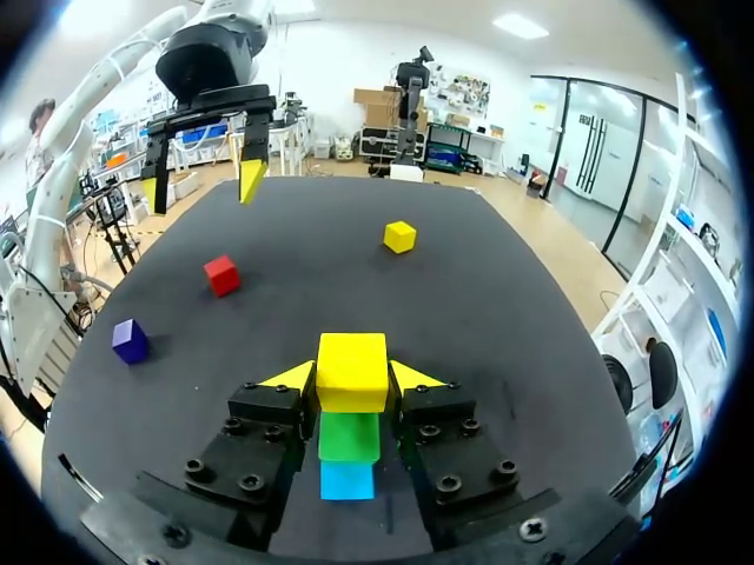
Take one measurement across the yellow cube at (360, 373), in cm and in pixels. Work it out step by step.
Real span ≈ 2.8 cm
Endpoints: (317, 373), (387, 373)
Apparent span = 387 - 317 = 70 px
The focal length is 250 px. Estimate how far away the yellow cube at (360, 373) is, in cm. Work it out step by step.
Distance from the camera = focal length · real span / apparent span = 250 · 2.8 / 70 = 10.0 cm
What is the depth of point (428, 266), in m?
0.315
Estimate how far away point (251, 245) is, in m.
0.329
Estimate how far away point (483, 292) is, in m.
0.282
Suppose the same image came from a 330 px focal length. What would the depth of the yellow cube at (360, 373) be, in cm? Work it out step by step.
Distance from the camera = focal length · real span / apparent span = 330 · 2.8 / 70 = 13.2 cm
